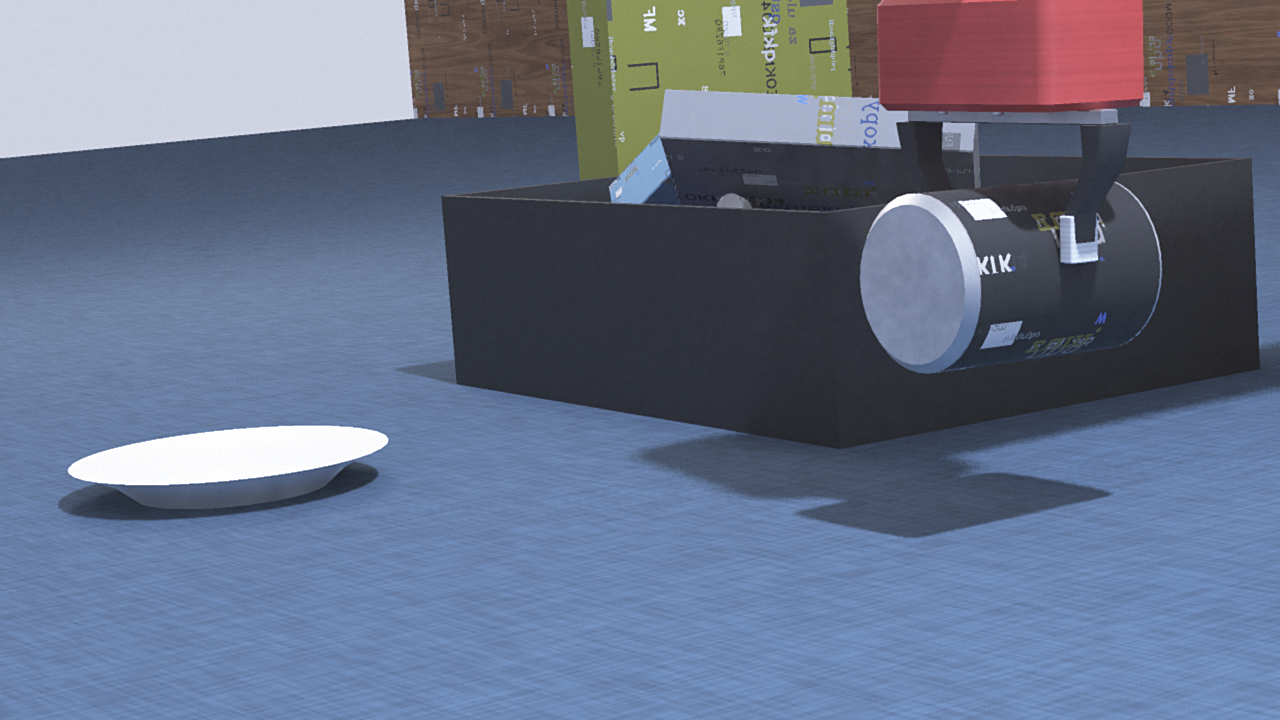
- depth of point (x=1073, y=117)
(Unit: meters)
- 1.04 meters
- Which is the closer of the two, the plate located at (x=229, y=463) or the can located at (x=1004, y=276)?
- the can
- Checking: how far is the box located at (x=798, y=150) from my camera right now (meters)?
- 1.47 meters
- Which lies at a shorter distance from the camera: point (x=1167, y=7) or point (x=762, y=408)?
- point (x=762, y=408)
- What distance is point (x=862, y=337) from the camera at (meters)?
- 1.31 meters
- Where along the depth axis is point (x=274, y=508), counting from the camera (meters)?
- 1.25 meters
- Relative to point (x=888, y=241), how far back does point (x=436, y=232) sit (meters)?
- 1.78 meters
